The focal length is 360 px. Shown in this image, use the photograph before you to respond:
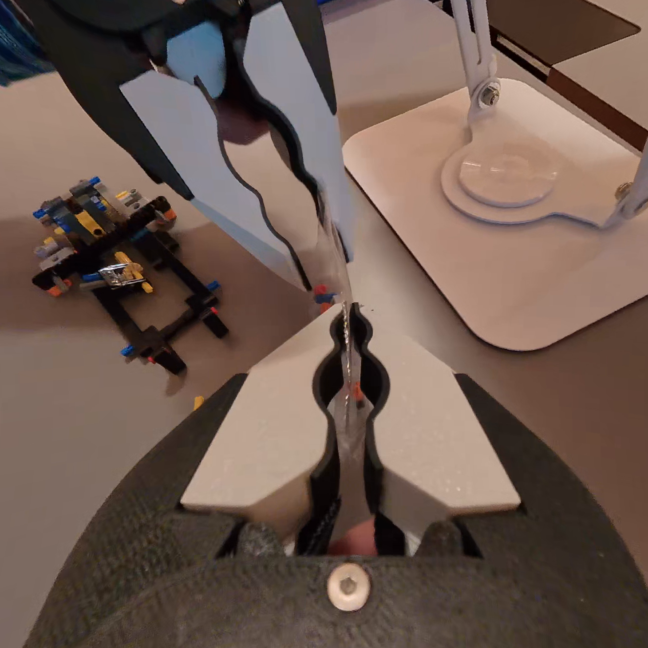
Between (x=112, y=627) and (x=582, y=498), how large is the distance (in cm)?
7.6

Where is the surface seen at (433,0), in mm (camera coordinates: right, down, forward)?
(129, -374, 424)

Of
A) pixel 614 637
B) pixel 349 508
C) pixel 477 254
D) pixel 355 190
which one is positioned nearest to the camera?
pixel 614 637

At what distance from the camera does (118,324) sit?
238 millimetres

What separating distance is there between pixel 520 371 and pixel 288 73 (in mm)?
172

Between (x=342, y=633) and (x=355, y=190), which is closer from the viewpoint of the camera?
(x=342, y=633)

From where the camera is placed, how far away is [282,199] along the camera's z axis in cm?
28.2

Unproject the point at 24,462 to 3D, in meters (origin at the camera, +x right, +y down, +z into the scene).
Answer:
(-0.164, 0.077, 0.209)

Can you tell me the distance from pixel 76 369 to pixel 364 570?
0.245 metres

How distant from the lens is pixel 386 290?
220 millimetres

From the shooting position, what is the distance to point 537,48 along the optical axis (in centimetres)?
32.2

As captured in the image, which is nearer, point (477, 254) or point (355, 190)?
point (477, 254)

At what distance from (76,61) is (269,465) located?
14.7 cm

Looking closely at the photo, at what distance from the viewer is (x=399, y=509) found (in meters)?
0.069

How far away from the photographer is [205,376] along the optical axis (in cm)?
21.4

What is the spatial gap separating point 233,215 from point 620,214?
0.698ft

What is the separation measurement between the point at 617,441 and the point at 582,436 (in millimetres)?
15

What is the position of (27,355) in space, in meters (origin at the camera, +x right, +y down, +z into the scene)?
(-0.192, 0.021, 0.250)

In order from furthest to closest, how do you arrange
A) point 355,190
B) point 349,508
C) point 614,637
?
point 355,190
point 349,508
point 614,637

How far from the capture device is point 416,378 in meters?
0.091

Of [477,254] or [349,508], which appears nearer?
[349,508]

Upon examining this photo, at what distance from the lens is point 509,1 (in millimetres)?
373

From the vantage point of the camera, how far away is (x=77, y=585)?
0.054 m
